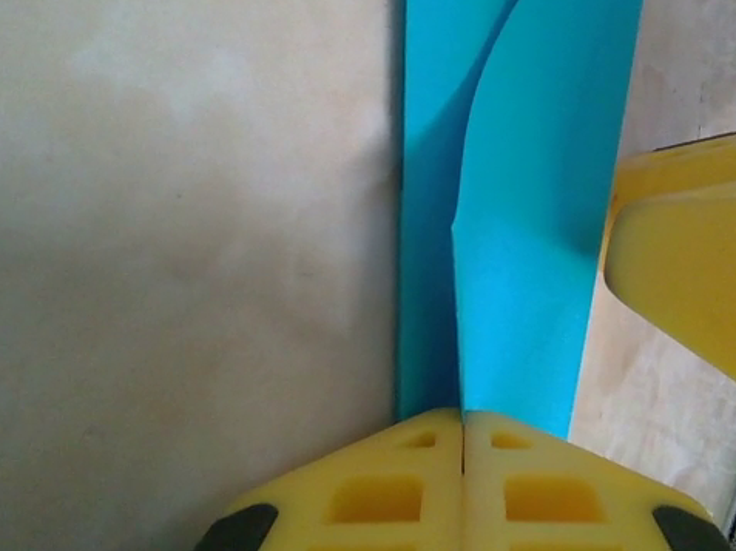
For the jaws to point directly at the paper located at [516, 153], the camera frame direction is up.
The camera is separated from the paper located at [516, 153] by 10 centimeters.
